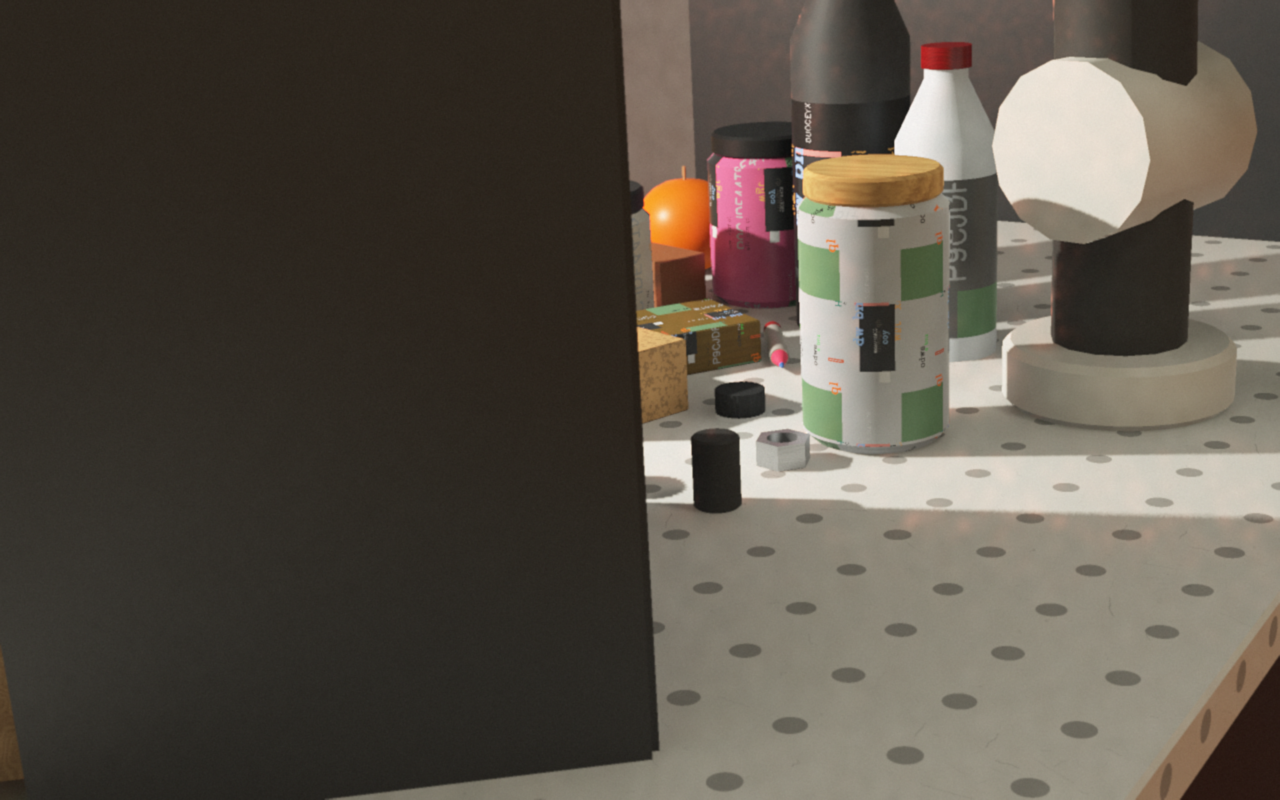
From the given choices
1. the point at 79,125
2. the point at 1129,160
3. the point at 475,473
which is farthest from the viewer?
the point at 1129,160

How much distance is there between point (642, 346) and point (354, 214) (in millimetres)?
441

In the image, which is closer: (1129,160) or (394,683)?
(394,683)

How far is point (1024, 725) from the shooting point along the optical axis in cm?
62.6

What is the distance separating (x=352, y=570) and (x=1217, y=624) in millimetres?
348

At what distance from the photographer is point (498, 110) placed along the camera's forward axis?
54.2 centimetres

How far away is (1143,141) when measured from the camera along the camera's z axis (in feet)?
2.85

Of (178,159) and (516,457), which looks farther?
(516,457)

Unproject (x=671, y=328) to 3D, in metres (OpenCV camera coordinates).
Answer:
(0.019, -0.044, 1.067)

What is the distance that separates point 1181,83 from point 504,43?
487 millimetres

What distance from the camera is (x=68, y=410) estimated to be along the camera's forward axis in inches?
21.58

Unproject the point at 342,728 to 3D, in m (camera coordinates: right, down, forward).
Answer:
(-0.101, 0.112, 0.594)

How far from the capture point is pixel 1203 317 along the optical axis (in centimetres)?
113.0

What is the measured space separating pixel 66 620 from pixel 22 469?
0.05 meters

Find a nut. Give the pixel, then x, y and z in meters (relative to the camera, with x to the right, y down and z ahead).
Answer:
[783,450], at (0.073, 0.026, 0.889)

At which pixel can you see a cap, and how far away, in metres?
[740, 399], 0.975 metres

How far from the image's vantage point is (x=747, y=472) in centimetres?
89.4

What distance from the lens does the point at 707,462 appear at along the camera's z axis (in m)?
0.83

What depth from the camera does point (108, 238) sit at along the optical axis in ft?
1.75
